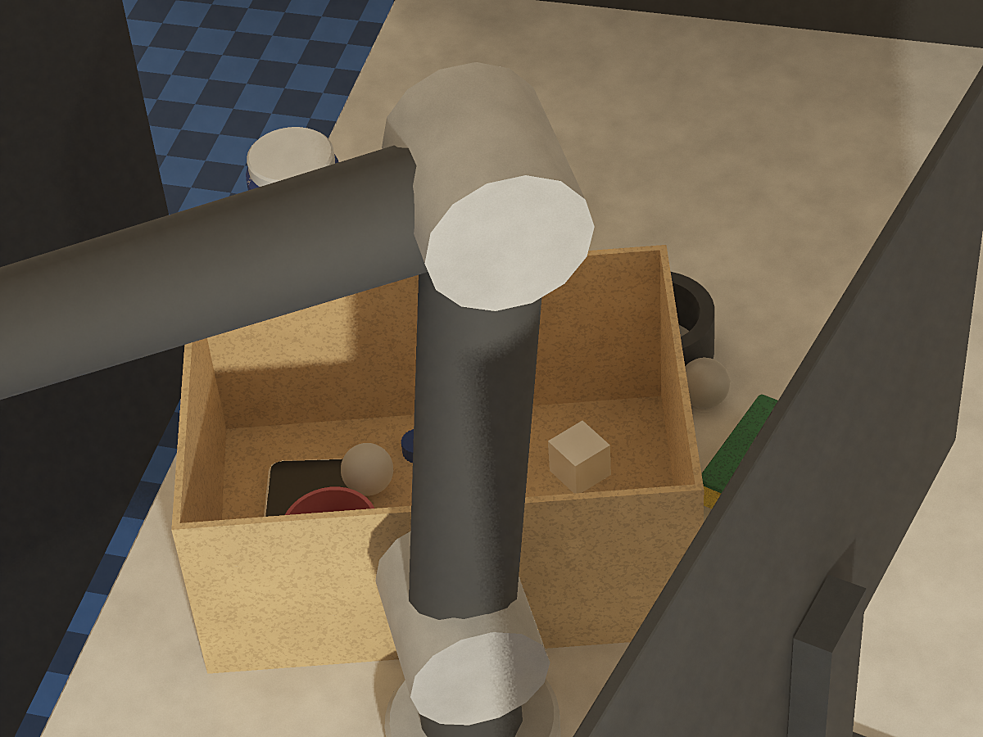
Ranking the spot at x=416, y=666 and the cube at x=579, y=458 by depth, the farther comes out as the cube at x=579, y=458.
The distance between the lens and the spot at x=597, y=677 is 168 cm.
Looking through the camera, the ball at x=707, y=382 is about 184 cm away.
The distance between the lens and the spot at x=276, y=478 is 183 cm.
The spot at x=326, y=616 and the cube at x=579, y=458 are 26 cm apart.
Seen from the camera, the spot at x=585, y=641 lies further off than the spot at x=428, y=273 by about 46 cm.
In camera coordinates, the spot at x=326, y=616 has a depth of 166 cm.
